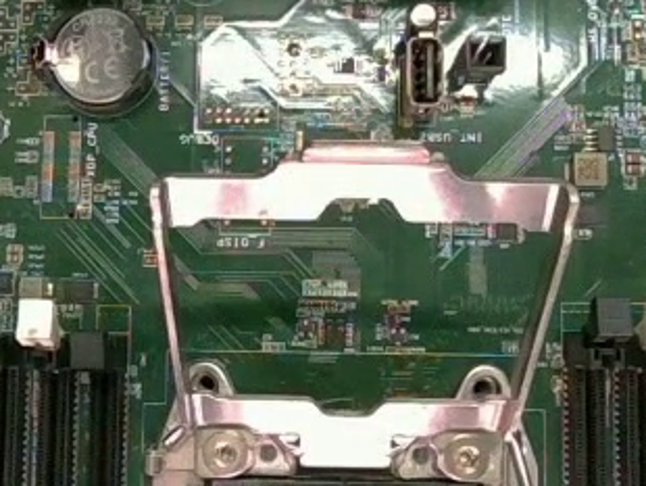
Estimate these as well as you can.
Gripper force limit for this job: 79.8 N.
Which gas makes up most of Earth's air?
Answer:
Nitrogen
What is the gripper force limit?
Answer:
The gripper force limit is 79.8 N.
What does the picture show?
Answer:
A green circuit board seen from above, with a raised metal frame, a coin battery, a USB port and black slots at both sides.
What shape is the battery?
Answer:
Round, like a coin
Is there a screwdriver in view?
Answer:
No, there is no screwdriver in view.
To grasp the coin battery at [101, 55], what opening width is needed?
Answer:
I'd estimate 0.023 meters.
